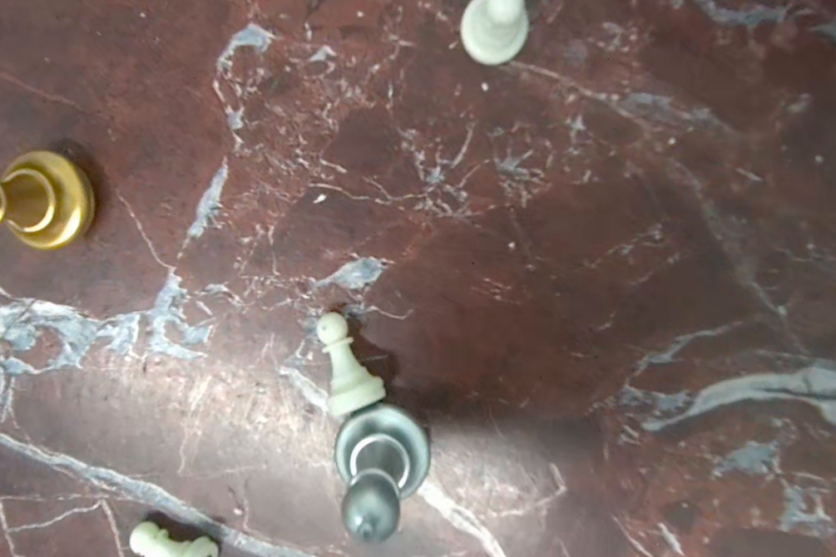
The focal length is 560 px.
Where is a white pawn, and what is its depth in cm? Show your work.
Pixel: (497, 13)
Edge pixels: (461, 24), (527, 24)
Size in pixels = 527 - 461 = 66 px
Real size ~ 1.6 cm
Depth = focal length * real size / size in pixels = 560 * 1.6 / 66 = 13.6 cm
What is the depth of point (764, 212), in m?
0.139
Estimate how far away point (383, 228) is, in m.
0.150
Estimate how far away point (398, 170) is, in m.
0.148
